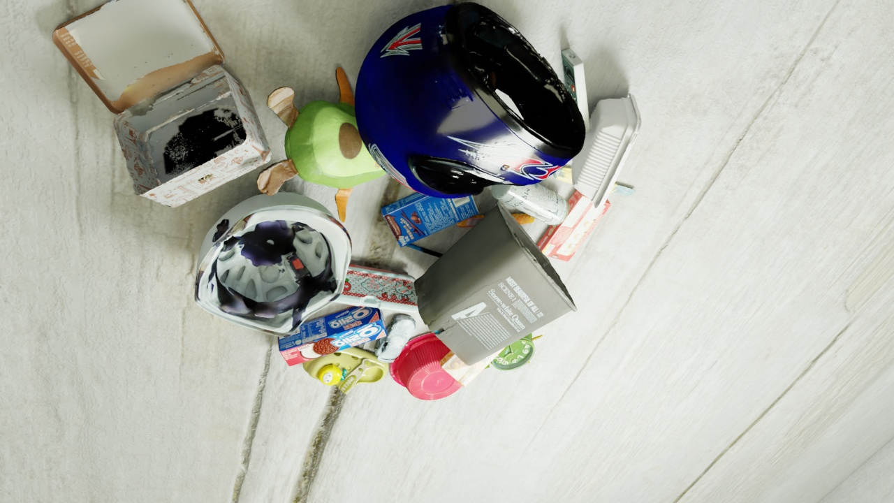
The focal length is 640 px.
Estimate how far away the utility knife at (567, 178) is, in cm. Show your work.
Opposite edges: (558, 171), (631, 194)
Real size across the line of sight ≈ 14.4 cm
Apparent size = √((631 - 558)² + (194 - 171)²) = 77 px
Depth = focal length × real size / apparent size = 640 × 14.4 / 77 = 119.7 cm
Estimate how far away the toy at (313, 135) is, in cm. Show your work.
Opposite edges: (340, 67), (340, 220)
Real size across the line of sight ≈ 22.6 cm
Apparent size = 220 - 67 = 153 px
Depth = focal length × real size / apparent size = 640 × 22.6 / 153 = 94.5 cm
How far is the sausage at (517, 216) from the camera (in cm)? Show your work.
Opposite edges: (456, 223), (534, 219)
Real size across the line of sight ≈ 14.5 cm
Apparent size = √((534 - 456)² + (223 - 219)²) = 78 px
Depth = focal length × real size / apparent size = 640 × 14.5 / 78 = 119.0 cm
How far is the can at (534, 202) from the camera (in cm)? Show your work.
Opposite edges: (492, 186), (566, 216)
Real size across the line of sight ≈ 14.4 cm
Apparent size = √((566 - 492)² + (216 - 186)²) = 80 px
Depth = focal length × real size / apparent size = 640 × 14.4 / 80 = 115.2 cm
